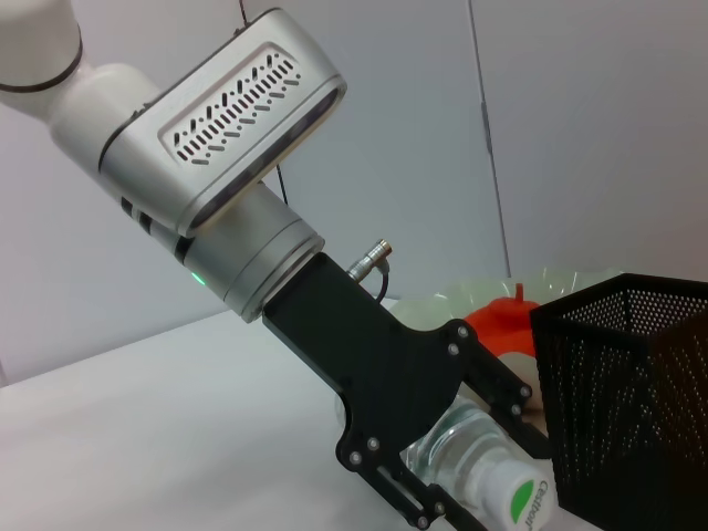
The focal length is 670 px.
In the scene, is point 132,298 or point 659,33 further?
point 132,298

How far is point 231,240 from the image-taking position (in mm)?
281

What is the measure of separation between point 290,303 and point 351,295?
2.6cm

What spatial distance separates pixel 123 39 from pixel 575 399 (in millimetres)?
728

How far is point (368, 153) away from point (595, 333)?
0.517 m

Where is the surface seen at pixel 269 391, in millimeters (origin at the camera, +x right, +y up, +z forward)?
(-83, -112, 602)

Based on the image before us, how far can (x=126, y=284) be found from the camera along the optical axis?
858mm

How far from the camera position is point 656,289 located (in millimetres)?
350

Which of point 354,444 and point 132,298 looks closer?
point 354,444

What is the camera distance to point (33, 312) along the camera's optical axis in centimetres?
80.4

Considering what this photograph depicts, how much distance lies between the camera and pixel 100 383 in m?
0.718

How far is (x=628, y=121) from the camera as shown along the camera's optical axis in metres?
0.511

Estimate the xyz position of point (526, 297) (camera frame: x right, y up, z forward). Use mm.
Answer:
(148, -27, 602)

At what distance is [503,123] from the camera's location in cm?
60.9

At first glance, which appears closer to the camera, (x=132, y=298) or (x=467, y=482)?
(x=467, y=482)

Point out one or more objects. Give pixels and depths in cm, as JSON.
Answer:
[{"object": "bottle", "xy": [488, 471], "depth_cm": 29.3}]

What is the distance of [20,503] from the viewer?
1.578 ft

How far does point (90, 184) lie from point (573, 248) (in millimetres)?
575
